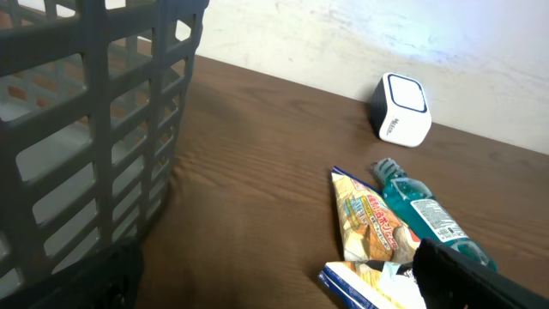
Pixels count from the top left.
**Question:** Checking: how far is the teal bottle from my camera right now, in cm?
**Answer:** 34 cm or so.

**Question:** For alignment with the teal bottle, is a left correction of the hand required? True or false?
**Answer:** false

